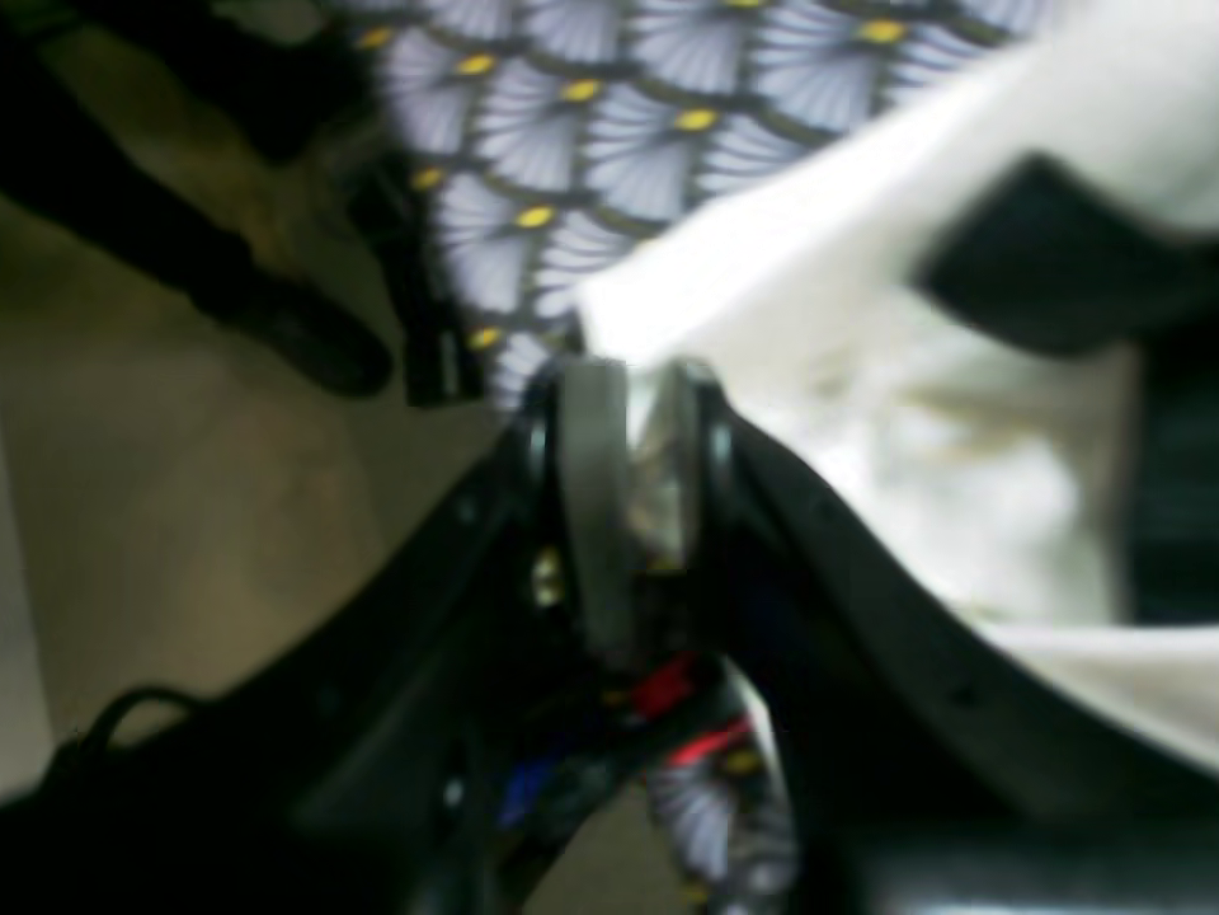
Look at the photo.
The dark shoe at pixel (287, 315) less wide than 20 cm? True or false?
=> True.
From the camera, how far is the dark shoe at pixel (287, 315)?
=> I'd estimate 96.3 cm.
